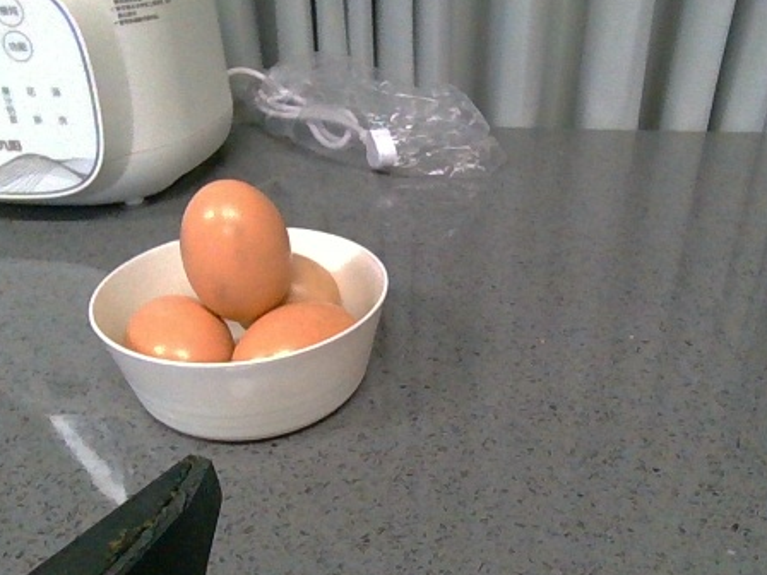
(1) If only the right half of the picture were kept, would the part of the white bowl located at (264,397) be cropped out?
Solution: yes
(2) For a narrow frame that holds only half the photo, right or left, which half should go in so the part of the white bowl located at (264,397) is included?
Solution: left
